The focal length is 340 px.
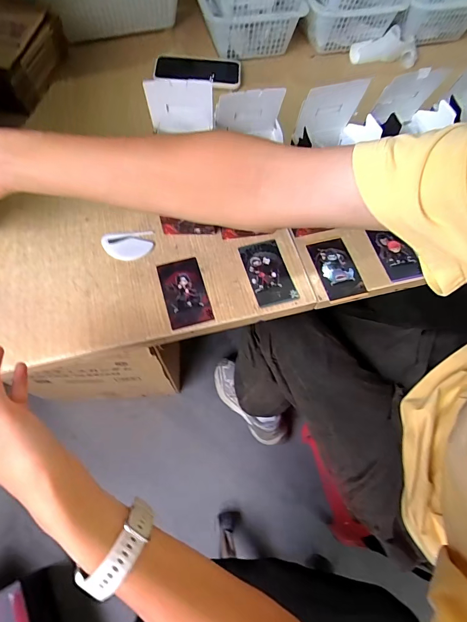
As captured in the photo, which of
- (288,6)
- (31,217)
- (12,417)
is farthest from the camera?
(288,6)

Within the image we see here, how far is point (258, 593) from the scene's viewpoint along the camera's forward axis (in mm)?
301

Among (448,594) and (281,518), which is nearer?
(448,594)

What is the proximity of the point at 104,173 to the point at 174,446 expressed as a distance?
0.95 m

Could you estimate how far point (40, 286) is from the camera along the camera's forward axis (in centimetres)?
46.3

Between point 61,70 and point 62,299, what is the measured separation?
50.8cm

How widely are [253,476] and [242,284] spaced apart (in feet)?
2.59

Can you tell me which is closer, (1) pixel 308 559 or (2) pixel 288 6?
(2) pixel 288 6

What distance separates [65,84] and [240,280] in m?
0.54

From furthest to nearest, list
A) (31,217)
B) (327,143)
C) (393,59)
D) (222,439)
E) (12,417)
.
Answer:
(222,439) > (393,59) > (31,217) > (327,143) > (12,417)

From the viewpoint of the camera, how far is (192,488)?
102.9 centimetres

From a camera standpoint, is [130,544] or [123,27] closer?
[130,544]

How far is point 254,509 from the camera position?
0.99m

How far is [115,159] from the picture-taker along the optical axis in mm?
312

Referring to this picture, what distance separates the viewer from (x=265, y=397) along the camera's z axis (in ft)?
2.56

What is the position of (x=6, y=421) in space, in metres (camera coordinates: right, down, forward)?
(-0.167, 0.081, 0.248)

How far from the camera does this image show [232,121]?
1.297 ft

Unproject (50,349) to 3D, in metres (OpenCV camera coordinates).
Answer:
(-0.227, 0.048, 0.419)

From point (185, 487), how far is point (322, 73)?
113.7cm

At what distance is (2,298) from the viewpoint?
17.72 inches

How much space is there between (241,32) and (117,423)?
107.0 centimetres

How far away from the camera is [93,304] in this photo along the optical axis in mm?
449

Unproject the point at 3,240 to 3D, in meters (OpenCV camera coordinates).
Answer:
(-0.330, -0.101, 0.485)
